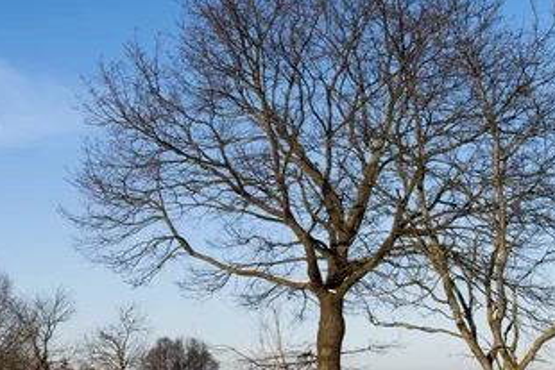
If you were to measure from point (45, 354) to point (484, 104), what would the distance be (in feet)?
110

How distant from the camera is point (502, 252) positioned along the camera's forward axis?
40.9ft

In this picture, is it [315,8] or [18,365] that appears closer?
[315,8]

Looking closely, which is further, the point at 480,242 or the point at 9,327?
the point at 9,327

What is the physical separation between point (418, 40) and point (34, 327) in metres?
34.9

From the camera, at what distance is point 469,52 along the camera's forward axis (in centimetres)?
1265

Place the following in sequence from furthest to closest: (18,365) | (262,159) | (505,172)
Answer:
(18,365), (262,159), (505,172)

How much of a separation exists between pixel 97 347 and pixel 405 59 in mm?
26566

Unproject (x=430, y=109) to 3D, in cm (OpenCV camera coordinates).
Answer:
(247, -120, 1349)

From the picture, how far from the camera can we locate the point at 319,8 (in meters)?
14.8

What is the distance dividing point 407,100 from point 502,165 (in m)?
1.90

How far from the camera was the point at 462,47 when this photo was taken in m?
12.6

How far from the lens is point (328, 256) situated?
15.3 meters

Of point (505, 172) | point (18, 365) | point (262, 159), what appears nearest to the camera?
point (505, 172)

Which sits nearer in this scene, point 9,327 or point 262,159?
point 262,159

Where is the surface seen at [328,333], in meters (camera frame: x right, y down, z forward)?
(0.95, 2.78, 15.23)

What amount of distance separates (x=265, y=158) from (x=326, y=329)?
341cm

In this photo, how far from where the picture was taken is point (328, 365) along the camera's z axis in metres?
15.1

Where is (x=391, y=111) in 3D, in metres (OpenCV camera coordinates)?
(1.94, -1.24, 14.23)

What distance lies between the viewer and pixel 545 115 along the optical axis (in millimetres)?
12728

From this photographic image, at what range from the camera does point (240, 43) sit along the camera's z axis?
596 inches

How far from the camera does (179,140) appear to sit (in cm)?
1535

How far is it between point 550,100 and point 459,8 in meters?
2.03
